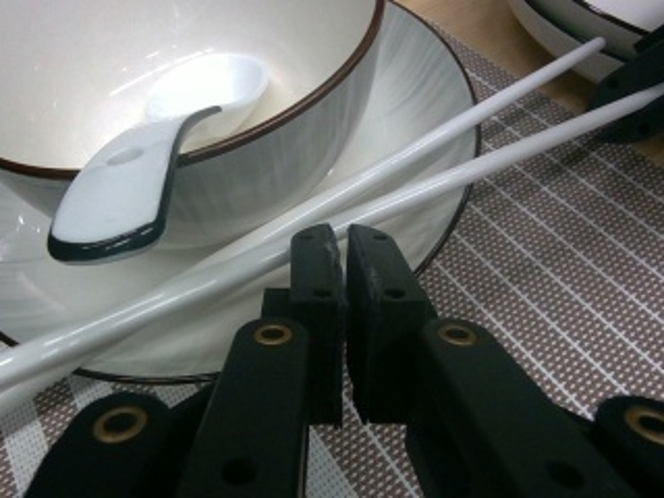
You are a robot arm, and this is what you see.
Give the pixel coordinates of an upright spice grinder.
This photo doesn't show any upright spice grinder.

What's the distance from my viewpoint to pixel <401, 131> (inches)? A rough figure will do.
Pixel <401, 131> sits about 7 inches away.

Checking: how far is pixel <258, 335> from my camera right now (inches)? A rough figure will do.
Around 3 inches.

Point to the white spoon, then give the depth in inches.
<131, 181>, 3 inches

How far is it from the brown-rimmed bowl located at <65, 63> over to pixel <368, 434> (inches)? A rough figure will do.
Just about 6 inches.

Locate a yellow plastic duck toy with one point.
The camera can't see the yellow plastic duck toy from here.

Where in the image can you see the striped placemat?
<584, 270>

